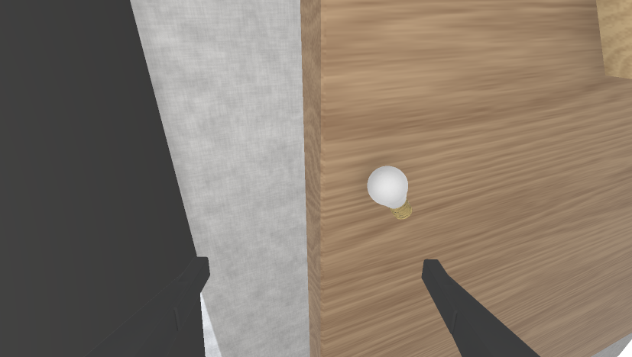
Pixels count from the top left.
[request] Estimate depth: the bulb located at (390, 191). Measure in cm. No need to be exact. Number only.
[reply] 16
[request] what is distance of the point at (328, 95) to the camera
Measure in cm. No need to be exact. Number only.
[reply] 14
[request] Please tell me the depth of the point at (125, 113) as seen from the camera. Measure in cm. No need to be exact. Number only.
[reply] 37
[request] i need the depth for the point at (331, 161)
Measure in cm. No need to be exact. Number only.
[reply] 16
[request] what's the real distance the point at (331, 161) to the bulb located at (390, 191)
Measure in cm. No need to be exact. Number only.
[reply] 4
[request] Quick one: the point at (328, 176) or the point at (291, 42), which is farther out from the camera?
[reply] point at (291, 42)
